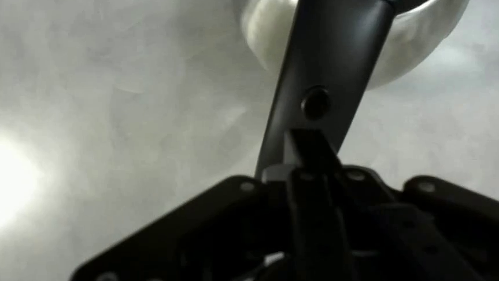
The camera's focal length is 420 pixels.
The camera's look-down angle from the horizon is 80 degrees.
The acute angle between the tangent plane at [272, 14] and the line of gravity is 22 degrees.
